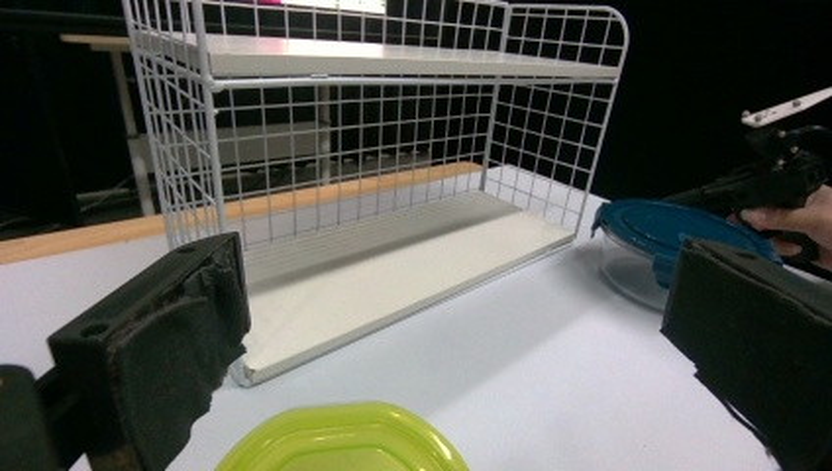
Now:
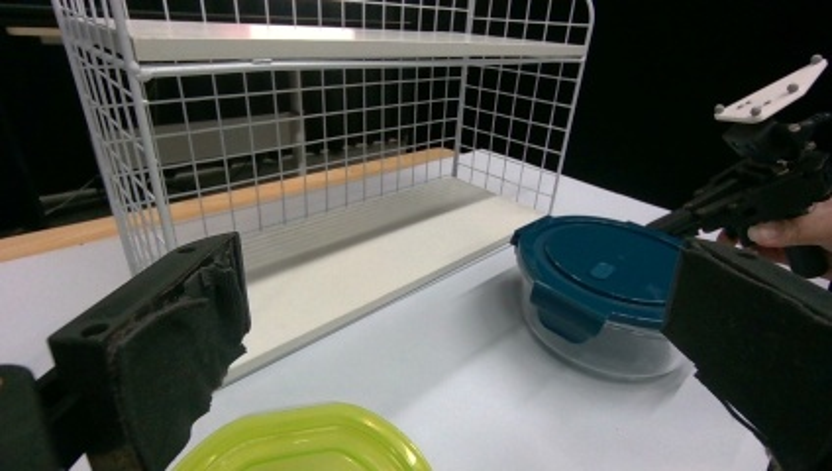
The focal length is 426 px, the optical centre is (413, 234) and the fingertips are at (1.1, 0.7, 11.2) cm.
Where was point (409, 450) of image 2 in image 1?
[445, 448]
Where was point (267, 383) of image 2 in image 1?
[302, 382]
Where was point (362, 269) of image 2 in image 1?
[392, 277]
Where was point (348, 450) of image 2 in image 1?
[386, 446]
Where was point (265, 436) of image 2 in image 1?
[309, 429]
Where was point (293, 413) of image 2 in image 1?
[334, 408]
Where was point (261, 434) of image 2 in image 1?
[306, 427]
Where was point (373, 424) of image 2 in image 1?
[409, 422]
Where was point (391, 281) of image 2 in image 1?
[421, 289]
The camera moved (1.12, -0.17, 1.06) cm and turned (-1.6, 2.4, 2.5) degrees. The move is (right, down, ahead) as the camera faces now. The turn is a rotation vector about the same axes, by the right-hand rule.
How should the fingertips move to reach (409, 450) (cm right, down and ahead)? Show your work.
Same point in image 1: (445, 448)
Lens distortion: small
Without the rotation = (445, 448) rotated by (1.6, -2.4, -2.5) degrees = (436, 432)
Parallax in x = 436 - 409 = 27 px
Pixels from centre = 436 - 413 = 23 px
Depth = (focal length × move right - pixels from centre × move ahead) / parallax = (426 × 1.12 - 23 × 1.06) / 27 = (477.12 - 24.38) / 27 = 452.74 / 27 = 16.8 cm
Right of the camera = (x - centre x) × depth / focal length = (409 - 413) × 16.8 / 426 = -0.2 cm
Down from the camera = (y - centre y) × depth / focal length = (450 - 234) × 16.8 / 426 = 8.5 cm
From the fingertips = (right, down, depth) - fingertips = (-0.2, 8.5, 16.8) - (1.1, 0.7, 11.2) = (-1.3, 7.8, 5.6) cm
Is that point where the fingertips would close? no
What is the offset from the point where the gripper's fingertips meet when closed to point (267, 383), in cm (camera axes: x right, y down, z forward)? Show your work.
Same point in image 1: (302, 382)
Lens distortion: small
Without the rotation = (302, 382) rotated by (1.6, -2.4, -2.5) degrees = (290, 375)
Parallax in x = 290 - 267 = 23 px
Pixels from centre = 290 - 413 = -123 px
Depth = (focal length × move right - pixels from centre × move ahead) / parallax = (426 × 1.12 - (-123) × 1.06) / 23 = (477.12 - (-130.38)) / 23 = 607.5 / 23 = 26.4 cm
Right of the camera = (x - centre x) × depth / focal length = (267 - 413) × 26.4 / 426 = -9.0 cm
Down from the camera = (y - centre y) × depth / focal length = (383 - 234) × 26.4 / 426 = 9.2 cm
From the fingertips = (right, down, depth) - fingertips = (-9.0, 9.2, 26.4) - (1.1, 0.7, 11.2) = (-10.1, 8.5, 15.2) cm
Is that point where the fingertips would close? no
